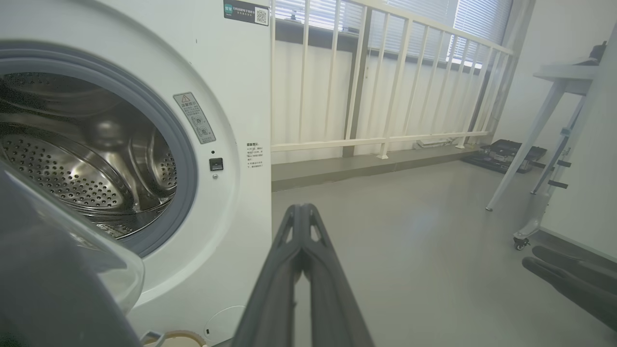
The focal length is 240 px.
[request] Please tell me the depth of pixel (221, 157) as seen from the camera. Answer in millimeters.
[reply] Approximately 397 millimeters.
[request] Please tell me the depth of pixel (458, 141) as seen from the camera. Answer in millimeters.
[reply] Approximately 2022 millimeters.
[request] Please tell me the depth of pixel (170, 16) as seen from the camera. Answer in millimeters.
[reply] Approximately 287 millimeters.
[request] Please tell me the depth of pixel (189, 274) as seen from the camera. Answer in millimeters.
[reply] Approximately 429 millimeters.
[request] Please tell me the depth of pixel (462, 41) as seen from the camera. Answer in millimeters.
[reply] Approximately 1533 millimeters.
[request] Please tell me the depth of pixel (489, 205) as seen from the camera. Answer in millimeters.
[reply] Approximately 1271 millimeters.
